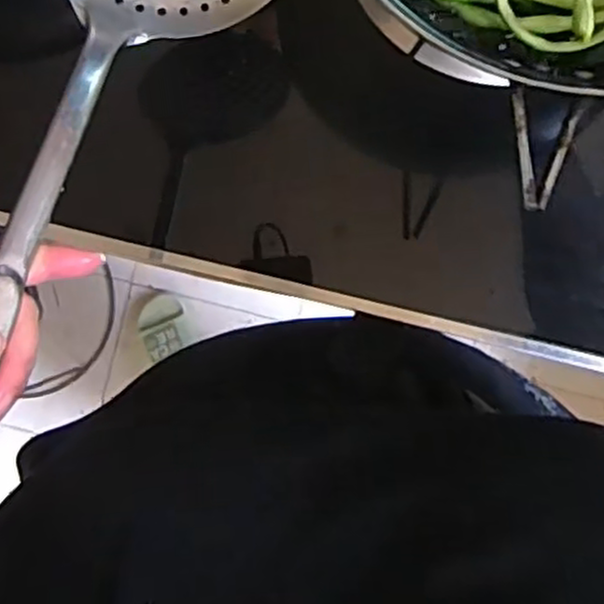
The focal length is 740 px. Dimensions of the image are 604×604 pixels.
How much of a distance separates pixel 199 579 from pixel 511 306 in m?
0.605

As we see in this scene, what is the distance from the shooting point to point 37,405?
1274mm

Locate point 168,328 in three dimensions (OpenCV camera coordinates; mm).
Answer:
(-235, 44, 1272)

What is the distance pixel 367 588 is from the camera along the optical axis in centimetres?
22.8

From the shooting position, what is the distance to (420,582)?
0.227 meters

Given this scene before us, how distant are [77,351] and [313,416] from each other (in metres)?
1.099

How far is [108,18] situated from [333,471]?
235 mm

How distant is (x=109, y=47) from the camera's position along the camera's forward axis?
1.094 ft

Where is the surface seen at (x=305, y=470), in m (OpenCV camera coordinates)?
(0.000, 0.057, 0.265)

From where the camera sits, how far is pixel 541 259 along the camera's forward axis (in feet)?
2.520

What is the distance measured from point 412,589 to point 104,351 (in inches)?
45.51

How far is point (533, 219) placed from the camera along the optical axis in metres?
0.764

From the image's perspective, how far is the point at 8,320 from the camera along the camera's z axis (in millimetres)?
285

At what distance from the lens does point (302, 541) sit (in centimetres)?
24.3

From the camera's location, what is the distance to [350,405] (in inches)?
12.29

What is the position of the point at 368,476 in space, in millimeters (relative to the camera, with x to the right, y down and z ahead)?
(20, 57, 259)

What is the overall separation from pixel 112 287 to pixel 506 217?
0.774m

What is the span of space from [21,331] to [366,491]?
148mm
